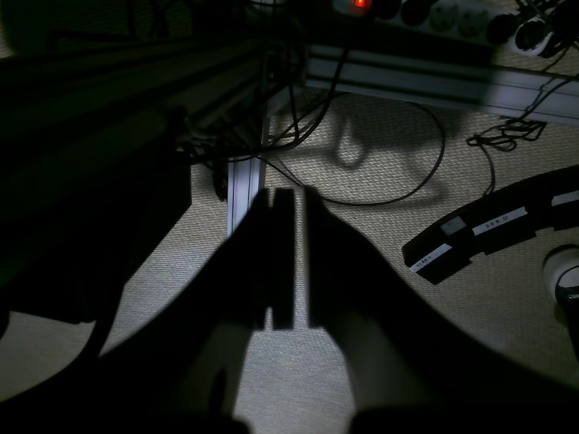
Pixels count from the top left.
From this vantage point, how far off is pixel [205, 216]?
80.0 cm
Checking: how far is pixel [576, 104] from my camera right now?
49.0 cm
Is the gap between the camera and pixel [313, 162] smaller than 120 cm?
yes
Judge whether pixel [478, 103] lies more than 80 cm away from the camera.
no
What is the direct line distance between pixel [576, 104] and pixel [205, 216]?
72.7 cm
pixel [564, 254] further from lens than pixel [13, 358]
no
